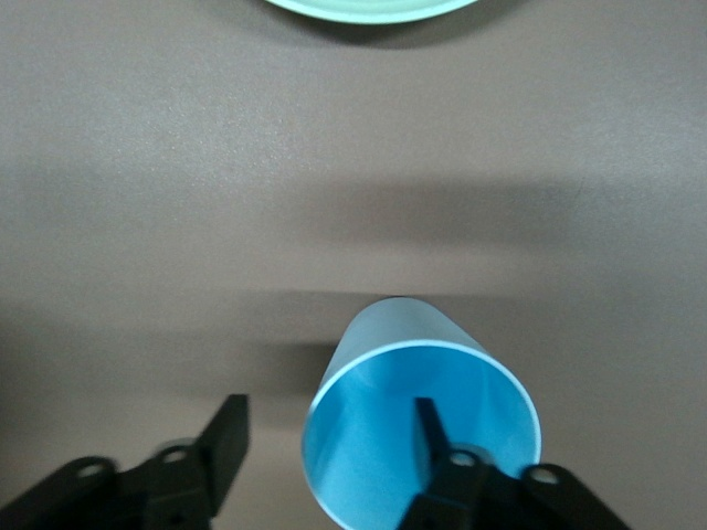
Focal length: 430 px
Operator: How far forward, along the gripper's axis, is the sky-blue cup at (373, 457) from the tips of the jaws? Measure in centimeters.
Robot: 1.5
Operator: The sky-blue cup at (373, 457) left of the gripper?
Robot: No.
